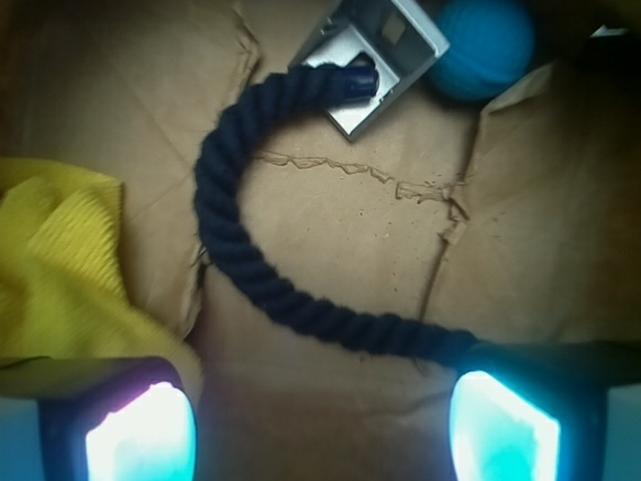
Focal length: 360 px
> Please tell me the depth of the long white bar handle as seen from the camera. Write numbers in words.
not found
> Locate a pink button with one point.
no pink button in view
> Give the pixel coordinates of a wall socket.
not found
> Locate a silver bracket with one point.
(x=373, y=51)
